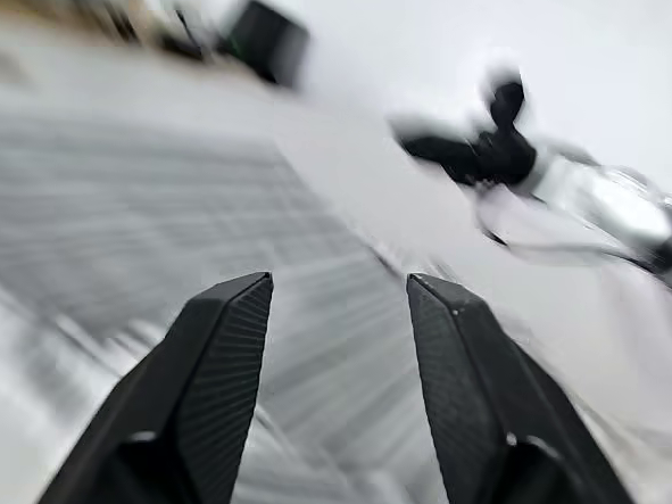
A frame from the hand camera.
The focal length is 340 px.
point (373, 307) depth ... 30.8 cm
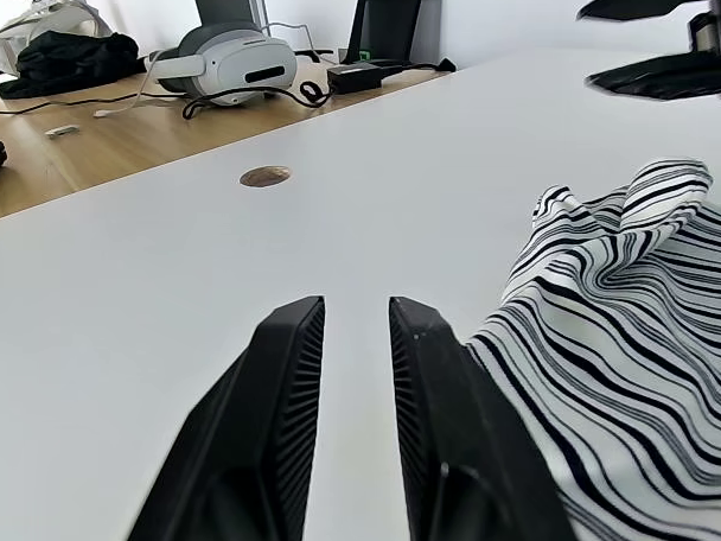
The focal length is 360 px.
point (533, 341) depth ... 15.3 cm
